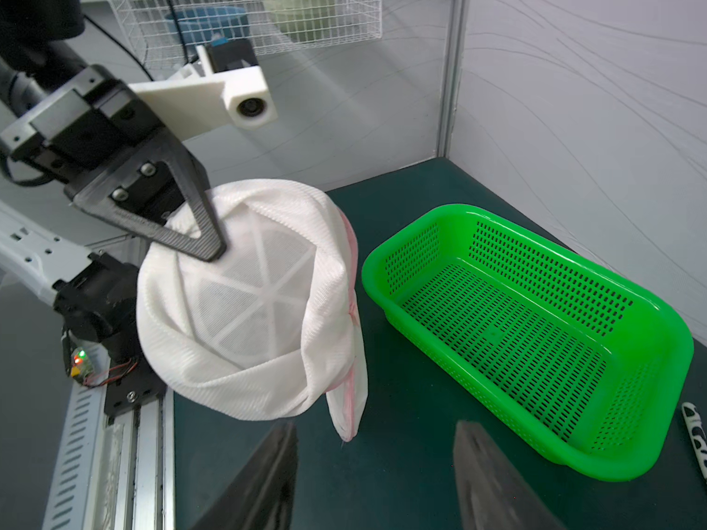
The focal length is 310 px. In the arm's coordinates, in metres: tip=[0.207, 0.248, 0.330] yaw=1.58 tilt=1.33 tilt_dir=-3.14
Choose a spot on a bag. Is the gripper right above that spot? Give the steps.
Bag: at (251, 305)
Going straight down, the gripper lands: below the image
Offset right in the image ≈ -0.068 m
Offset up in the image ≈ 0.080 m
Image right, in the arm's axes = (cos(yaw), sin(yaw)) = (cos(1.58), sin(1.58)) = (-0.009, 1.000)
Image up, in the arm's axes = (-sin(yaw), cos(yaw)) = (-1.000, -0.009)
Move = offset right × image right + offset up × image up = -0.068 × (-0.009, 1.000) + 0.080 × (-1.000, -0.009) = (-0.079, -0.069) m
Goal = tip + move = (0.207, 0.248) + (-0.079, -0.069) = (0.128, 0.179) m
Length of the move = √((-0.079)² + (-0.069)²) = 0.105 m
Lined up (within 0.02 m)? 0.105 ≥ 0.02, so no
